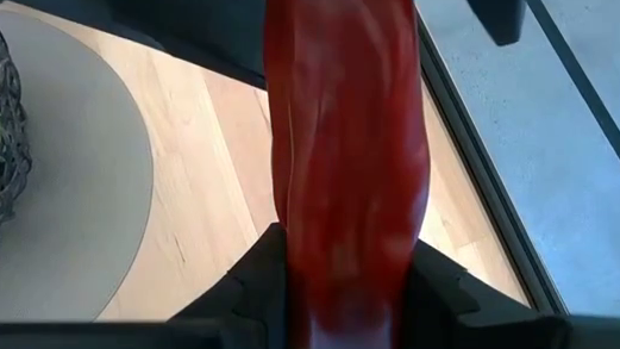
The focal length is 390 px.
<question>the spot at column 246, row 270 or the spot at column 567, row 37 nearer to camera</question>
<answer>That's the spot at column 246, row 270.</answer>
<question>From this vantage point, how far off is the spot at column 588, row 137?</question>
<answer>The depth is 149 centimeters.</answer>
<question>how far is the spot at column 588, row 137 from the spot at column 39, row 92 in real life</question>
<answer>It's about 173 centimeters.</answer>
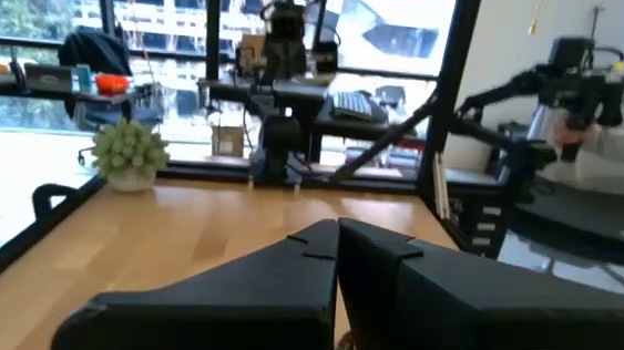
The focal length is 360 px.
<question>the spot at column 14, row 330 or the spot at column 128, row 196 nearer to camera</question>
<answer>That's the spot at column 14, row 330.</answer>
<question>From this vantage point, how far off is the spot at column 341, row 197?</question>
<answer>The depth is 82 centimeters.</answer>
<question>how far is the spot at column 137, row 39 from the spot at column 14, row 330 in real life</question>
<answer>It's about 270 centimeters.</answer>
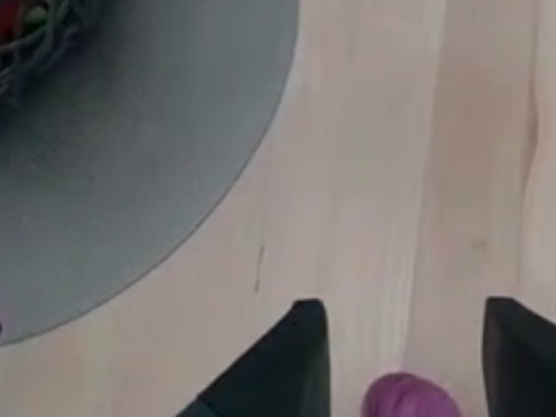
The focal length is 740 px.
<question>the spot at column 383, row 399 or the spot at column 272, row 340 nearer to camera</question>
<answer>That's the spot at column 272, row 340.</answer>
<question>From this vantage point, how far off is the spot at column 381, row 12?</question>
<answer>The depth is 39 centimeters.</answer>
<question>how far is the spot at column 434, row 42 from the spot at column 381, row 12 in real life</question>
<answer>It's about 3 centimeters.</answer>
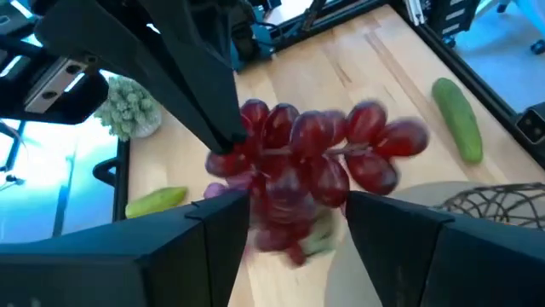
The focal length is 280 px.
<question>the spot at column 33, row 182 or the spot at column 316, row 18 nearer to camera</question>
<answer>That's the spot at column 316, row 18.</answer>
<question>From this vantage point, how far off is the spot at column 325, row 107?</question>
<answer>The depth is 57 centimeters.</answer>
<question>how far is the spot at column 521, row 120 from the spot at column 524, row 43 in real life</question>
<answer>It's about 152 centimeters.</answer>
